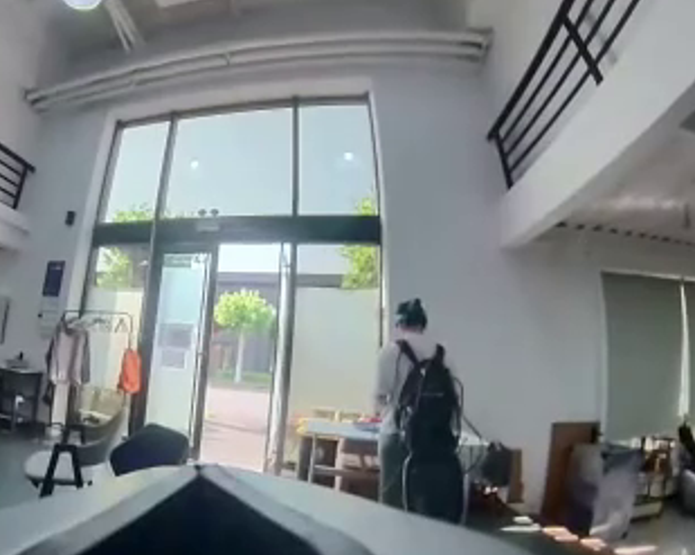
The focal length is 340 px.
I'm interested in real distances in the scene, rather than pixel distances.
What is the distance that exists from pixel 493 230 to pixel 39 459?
4.167 meters

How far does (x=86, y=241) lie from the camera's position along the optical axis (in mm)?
3242

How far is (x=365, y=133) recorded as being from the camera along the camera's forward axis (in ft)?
13.425

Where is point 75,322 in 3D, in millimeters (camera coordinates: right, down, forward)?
(-2930, 486, 2890)

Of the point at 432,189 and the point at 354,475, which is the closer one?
the point at 354,475

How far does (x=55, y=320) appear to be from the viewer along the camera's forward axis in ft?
9.351

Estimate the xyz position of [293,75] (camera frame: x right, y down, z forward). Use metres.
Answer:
(-0.500, -2.476, 3.899)

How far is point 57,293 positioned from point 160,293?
129.9 cm

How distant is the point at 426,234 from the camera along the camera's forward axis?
3524 mm

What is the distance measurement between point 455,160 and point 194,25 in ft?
12.340

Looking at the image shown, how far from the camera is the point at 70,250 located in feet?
10.054

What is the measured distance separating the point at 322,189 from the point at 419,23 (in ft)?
8.215

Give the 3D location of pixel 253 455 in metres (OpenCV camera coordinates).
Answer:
(-0.858, 1.830, 3.148)

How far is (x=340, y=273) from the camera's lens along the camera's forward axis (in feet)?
12.001

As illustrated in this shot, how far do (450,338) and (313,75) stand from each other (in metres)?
3.289

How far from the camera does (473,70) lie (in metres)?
4.085

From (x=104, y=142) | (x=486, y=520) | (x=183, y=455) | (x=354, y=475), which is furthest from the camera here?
(x=104, y=142)

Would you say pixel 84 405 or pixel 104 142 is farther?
pixel 104 142

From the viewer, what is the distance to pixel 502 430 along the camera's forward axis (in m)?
3.127

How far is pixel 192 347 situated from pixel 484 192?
3.469m

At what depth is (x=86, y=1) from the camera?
236.2 centimetres

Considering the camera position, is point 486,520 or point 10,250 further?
point 10,250

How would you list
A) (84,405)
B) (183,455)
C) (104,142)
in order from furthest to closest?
(104,142), (84,405), (183,455)
